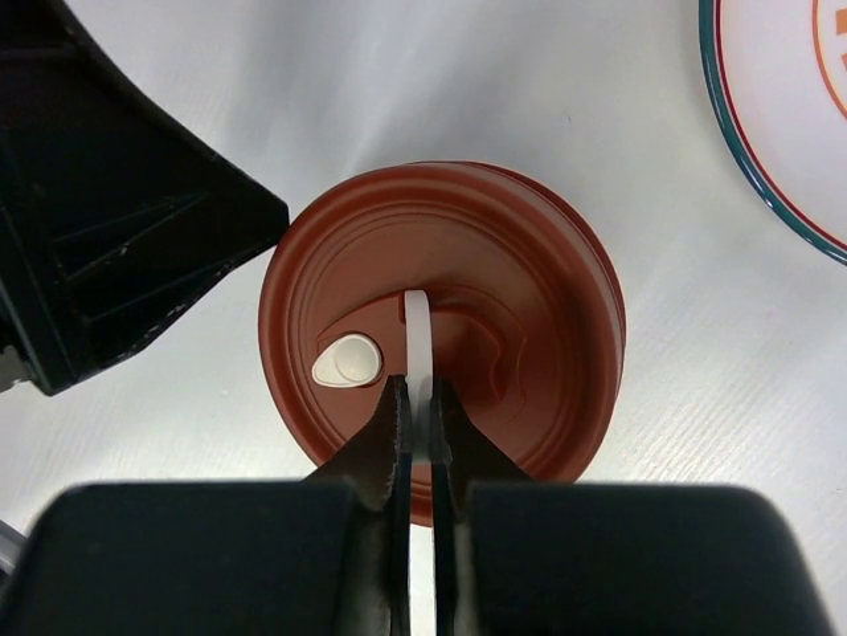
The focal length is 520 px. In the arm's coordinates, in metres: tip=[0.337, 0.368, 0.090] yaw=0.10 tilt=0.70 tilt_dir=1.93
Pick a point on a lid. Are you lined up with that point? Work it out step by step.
Lid: pixel (512, 270)
Where the gripper would land if it went straight down: (463, 334)
Gap right in the image ≈ 0.026 m
Gap up in the image ≈ 0.035 m
Image right, in the arm's axes = (cos(yaw), sin(yaw)) = (cos(0.10), sin(0.10)) = (0.995, 0.100)
Image up, in the arm's axes = (-sin(yaw), cos(yaw)) = (-0.100, 0.995)
Move = gap right × image right + gap up × image up = 0.026 × (0.995, 0.100) + 0.035 × (-0.100, 0.995) = (0.022, 0.037) m
New position = tip + move = (0.337, 0.368) + (0.022, 0.037) = (0.359, 0.405) m
Distance to move = √(0.022² + 0.037²) = 0.043 m
Lined up (within 0.02 m)? 0.043 ≥ 0.02, so no
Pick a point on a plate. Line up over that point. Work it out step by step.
Plate: pixel (774, 56)
Where the gripper would land if it went straight down: (463, 334)
Gap right in the image ≈ 0.107 m
Gap up in the image ≈ 0.101 m
Image right, in the arm's axes = (cos(yaw), sin(yaw)) = (cos(0.10), sin(0.10)) = (0.995, 0.100)
Image up, in the arm's axes = (-sin(yaw), cos(yaw)) = (-0.100, 0.995)
Move = gap right × image right + gap up × image up = 0.107 × (0.995, 0.100) + 0.101 × (-0.100, 0.995) = (0.096, 0.111) m
New position = tip + move = (0.337, 0.368) + (0.096, 0.111) = (0.433, 0.479) m
Distance to move = √(0.096² + 0.111²) = 0.147 m
Lined up before moving (within 0.02 m)? 0.147 ≥ 0.02, so no
